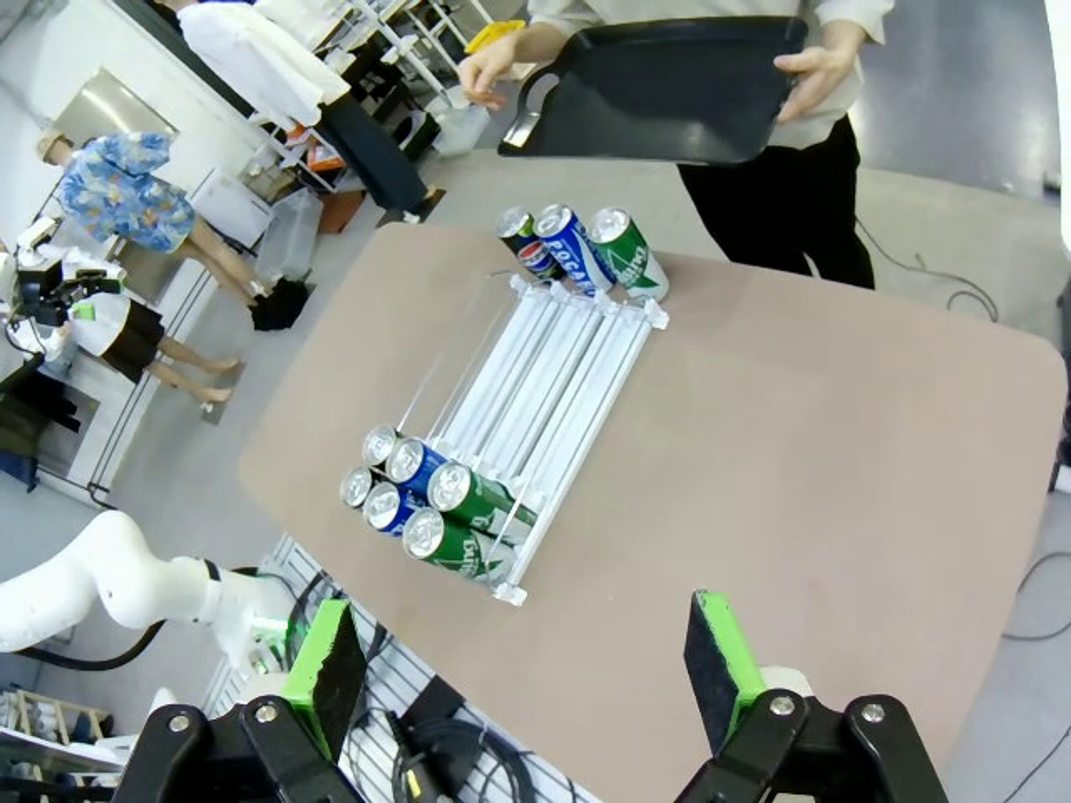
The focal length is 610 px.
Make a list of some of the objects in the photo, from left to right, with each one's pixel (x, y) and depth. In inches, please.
1. mannequin: [109, 186]; 82.0 in
2. mannequin: [116, 328]; 93.5 in
3. mannequin: [263, 62]; 70.5 in
4. clear plastic bin: [286, 246]; 114.7 in
5. blue soda can: [387, 507]; 24.4 in
6. blue soda can: [410, 464]; 24.7 in
7. green soda can: [430, 537]; 22.5 in
8. green soda can: [477, 502]; 23.2 in
9. white can rack: [521, 398]; 30.3 in
10. blue soda can: [561, 230]; 27.0 in
11. green soda can: [613, 231]; 25.1 in

